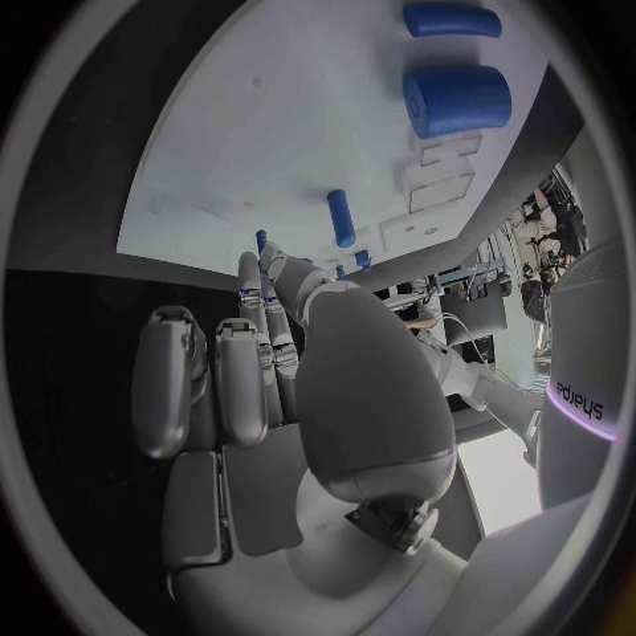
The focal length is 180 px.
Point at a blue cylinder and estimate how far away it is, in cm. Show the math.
Pixel: (341, 217)
Edge pixels: (334, 191), (348, 246)
Size in pixels = √((348 - 334)² + (246 - 191)²) = 57 px
Real size ≈ 4.1 cm
Depth = focal length · real size / size in pixels = 180 · 4.1 / 57 = 12.9 cm
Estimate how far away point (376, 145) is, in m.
0.105
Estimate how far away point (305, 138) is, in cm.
9.2
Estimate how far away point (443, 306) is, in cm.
121.1
